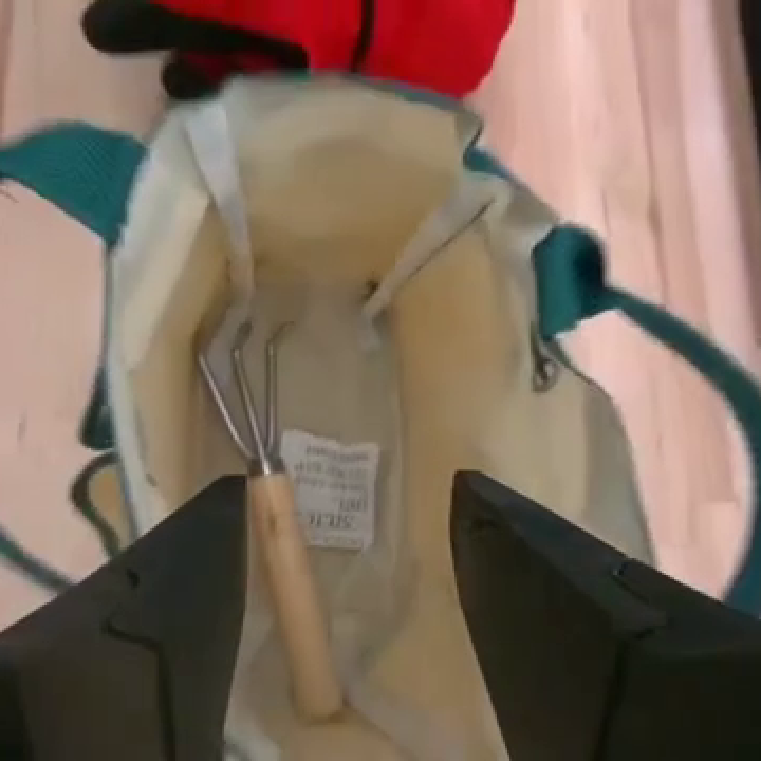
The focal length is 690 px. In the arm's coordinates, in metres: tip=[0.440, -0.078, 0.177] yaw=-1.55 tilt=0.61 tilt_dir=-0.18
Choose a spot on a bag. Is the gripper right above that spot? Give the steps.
Bag: at (316, 218)
Going straight down, the gripper lands at: (252, 532)
Error right in the picture ≈ 0.013 m
Error up in the picture ≈ 0.105 m
Picture right, in the arm's axes = (cos(yaw), sin(yaw)) = (cos(-1.55), sin(-1.55)) = (0.021, -1.000)
Picture up, in the arm's axes = (-sin(yaw), cos(yaw)) = (1.000, 0.021)
Move = error right × picture right + error up × picture up = 0.013 × (0.021, -1.000) + 0.105 × (1.000, 0.021) = (0.105, -0.011) m
Goal = tip + move = (0.440, -0.078) + (0.105, -0.011) = (0.545, -0.089) m
Length of the move = √(0.105² + (-0.011)²) = 0.106 m
Lined up (within 0.02 m)? 0.106 ≥ 0.02, so no
